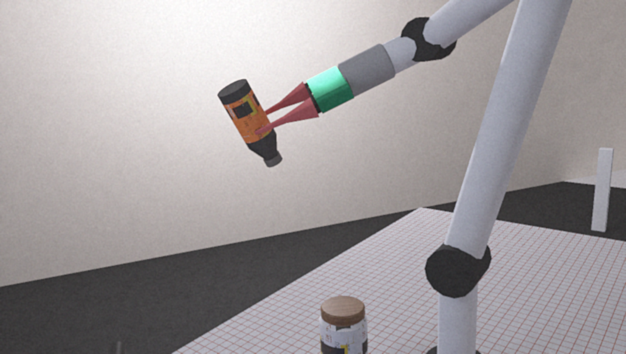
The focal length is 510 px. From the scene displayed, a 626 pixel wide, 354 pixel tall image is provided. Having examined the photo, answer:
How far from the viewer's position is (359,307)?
68.1 centimetres

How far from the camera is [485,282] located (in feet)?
3.292

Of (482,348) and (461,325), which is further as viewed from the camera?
(482,348)

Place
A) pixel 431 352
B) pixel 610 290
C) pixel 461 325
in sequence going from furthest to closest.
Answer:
pixel 610 290 > pixel 431 352 > pixel 461 325

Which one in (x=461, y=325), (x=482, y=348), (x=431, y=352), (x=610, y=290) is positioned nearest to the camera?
(x=461, y=325)

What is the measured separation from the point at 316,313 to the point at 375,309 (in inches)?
4.20

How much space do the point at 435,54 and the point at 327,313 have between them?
40.6 cm

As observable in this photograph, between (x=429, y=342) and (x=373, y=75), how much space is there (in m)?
0.429

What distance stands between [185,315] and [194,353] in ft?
5.892

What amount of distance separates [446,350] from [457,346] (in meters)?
0.017

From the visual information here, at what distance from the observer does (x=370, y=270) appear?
108.3 centimetres

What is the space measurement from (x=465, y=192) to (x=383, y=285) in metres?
0.434

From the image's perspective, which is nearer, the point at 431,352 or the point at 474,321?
the point at 474,321

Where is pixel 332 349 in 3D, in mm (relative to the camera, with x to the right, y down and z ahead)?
(26, 228, 674)

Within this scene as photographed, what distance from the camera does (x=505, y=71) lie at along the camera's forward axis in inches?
22.35

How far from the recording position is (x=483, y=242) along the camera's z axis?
63.8cm

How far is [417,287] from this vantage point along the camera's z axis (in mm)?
996

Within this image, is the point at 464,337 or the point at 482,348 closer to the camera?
the point at 464,337

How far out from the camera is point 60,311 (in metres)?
2.607

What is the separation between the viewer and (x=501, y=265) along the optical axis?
1078 millimetres

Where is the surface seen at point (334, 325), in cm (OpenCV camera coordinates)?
(2.8, 19.4, 66.7)

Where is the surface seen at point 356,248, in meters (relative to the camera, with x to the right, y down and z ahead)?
(0.101, 0.169, 1.200)

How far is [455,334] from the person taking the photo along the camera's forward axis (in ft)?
2.213
